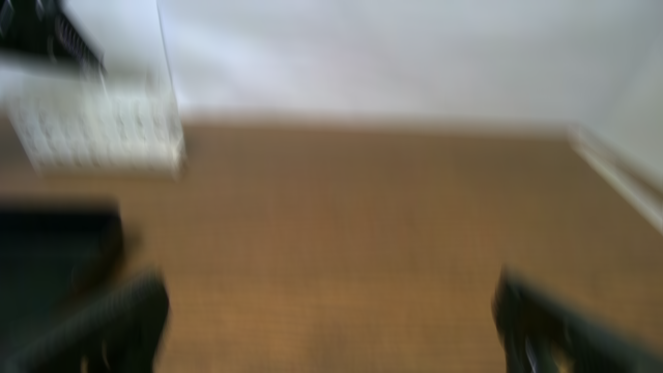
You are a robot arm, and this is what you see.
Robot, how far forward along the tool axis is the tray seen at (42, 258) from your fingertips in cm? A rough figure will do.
13 cm
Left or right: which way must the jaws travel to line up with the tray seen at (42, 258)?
left
